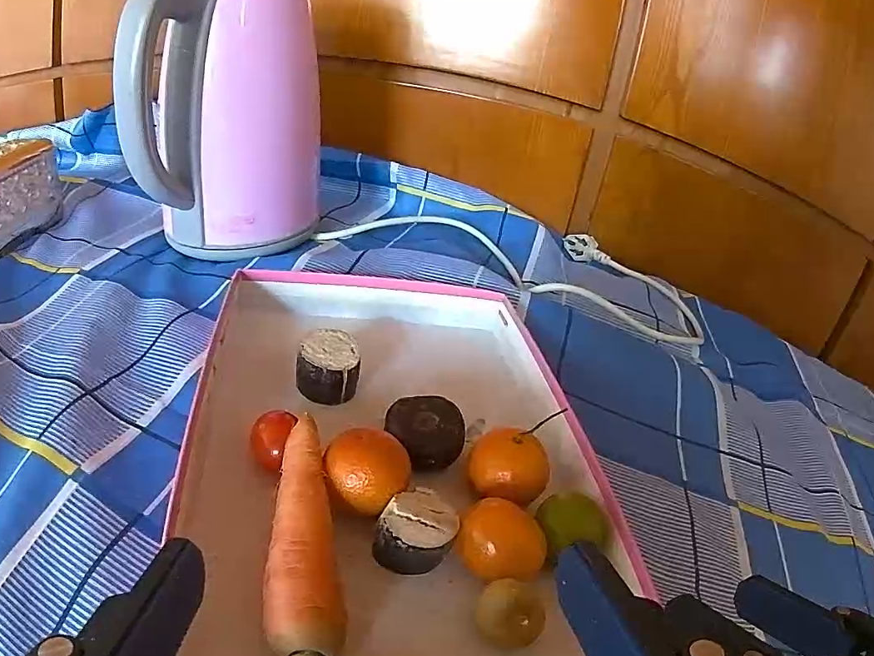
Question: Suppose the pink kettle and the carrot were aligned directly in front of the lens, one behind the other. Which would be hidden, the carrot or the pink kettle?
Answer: The pink kettle

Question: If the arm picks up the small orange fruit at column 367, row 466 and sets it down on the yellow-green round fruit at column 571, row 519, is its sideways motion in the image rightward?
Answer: Yes

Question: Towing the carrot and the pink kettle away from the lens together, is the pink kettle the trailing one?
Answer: No

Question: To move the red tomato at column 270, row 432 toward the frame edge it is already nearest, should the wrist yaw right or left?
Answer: Right

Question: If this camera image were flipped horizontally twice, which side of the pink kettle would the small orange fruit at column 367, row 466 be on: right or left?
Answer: Right

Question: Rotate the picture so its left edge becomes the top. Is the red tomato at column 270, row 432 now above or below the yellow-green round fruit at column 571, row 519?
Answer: Above

